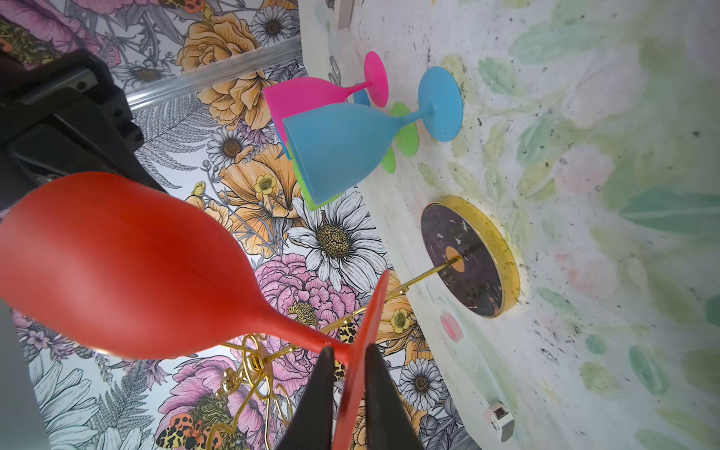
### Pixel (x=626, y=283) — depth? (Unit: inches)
6.8

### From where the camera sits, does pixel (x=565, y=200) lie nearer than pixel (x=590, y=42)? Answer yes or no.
No

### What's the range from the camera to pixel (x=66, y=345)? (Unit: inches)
24.9

